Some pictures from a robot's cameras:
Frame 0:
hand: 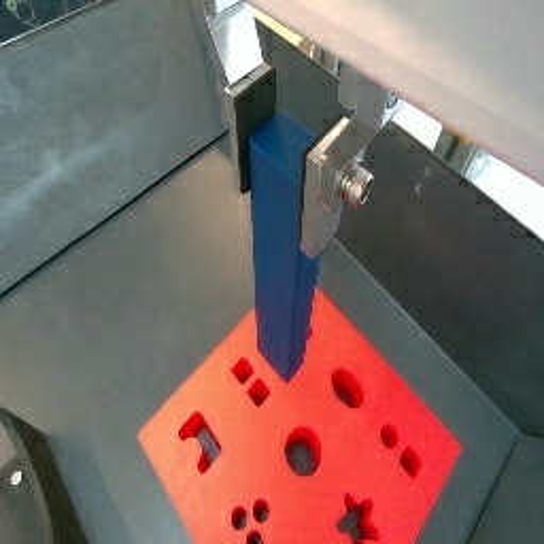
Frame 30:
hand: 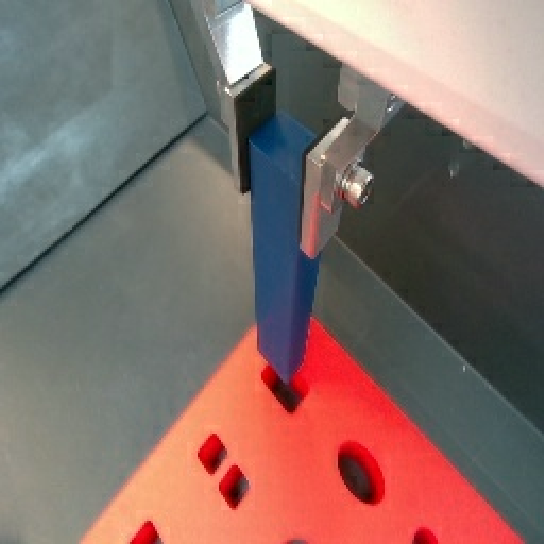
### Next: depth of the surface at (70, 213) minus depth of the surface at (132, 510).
16.9 centimetres

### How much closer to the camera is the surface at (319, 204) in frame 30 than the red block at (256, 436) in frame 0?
20.3 centimetres

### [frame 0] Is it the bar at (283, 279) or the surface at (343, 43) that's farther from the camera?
the bar at (283, 279)

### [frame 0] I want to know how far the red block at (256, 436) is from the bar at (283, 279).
19.8 centimetres

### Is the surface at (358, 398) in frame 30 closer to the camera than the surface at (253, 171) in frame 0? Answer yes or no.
no

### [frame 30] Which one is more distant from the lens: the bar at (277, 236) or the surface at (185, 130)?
the surface at (185, 130)

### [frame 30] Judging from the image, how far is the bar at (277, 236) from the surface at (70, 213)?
35.9 centimetres

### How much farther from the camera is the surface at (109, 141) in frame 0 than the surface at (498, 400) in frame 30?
19.9 centimetres

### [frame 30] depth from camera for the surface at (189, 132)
46.7 centimetres

